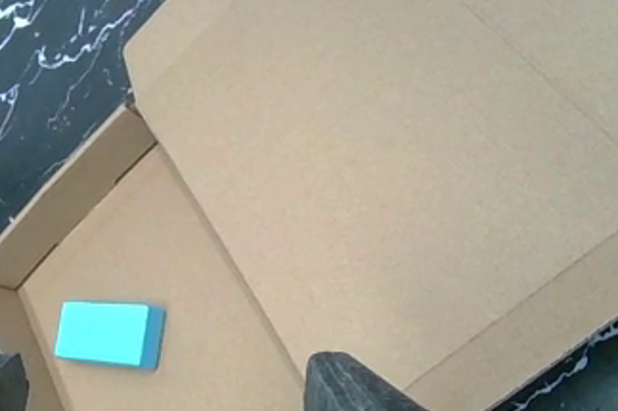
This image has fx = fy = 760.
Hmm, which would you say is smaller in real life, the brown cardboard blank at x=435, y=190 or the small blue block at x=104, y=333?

The small blue block

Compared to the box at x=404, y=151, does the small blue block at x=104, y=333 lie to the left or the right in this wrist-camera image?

Left

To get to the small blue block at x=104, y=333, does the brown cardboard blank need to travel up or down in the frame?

Down

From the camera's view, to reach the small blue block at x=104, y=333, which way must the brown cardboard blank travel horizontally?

Left

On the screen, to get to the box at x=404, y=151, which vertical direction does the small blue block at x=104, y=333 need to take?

Up

